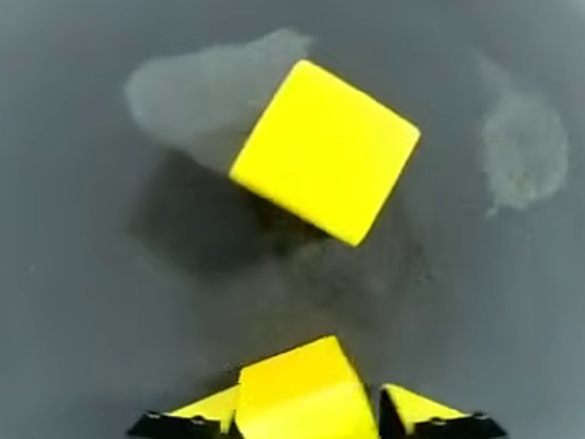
Tell me the distance between the camera and the yellow cube @ x=304, y=424. Give it in millimetres.
=> 71
Tell me the distance between the camera and pixel x=368, y=334. Give it in millimetres.
=> 104
At what distance from the camera does pixel x=374, y=395 appear (millimetres)?
=> 104
I want to know how far pixel x=93, y=256 is from the camera. Give it in millimetres.
=> 97
